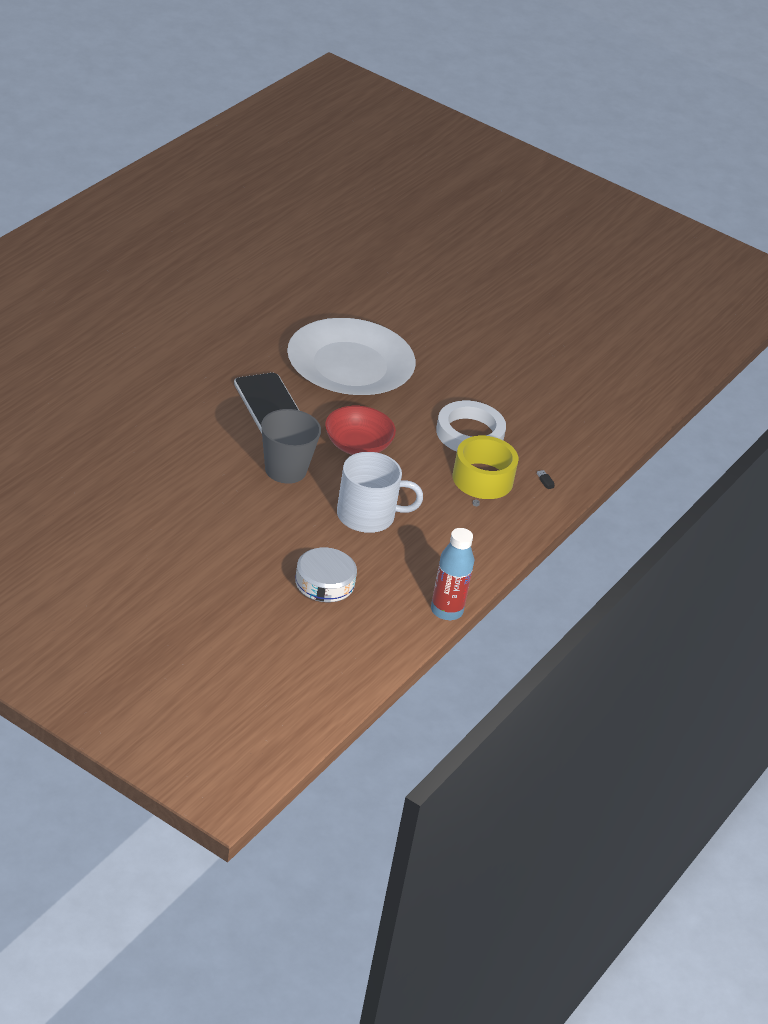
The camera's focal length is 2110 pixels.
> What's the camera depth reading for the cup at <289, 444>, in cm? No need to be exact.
about 319 cm
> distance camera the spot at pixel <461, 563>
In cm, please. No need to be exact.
about 291 cm
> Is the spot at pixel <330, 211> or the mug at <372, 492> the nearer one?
the mug at <372, 492>
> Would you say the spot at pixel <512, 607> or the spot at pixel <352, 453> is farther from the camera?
the spot at pixel <512, 607>
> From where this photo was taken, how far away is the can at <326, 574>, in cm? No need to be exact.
about 296 cm
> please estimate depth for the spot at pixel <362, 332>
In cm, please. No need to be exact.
about 346 cm
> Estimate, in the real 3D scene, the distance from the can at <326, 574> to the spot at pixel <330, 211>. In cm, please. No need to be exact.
about 100 cm
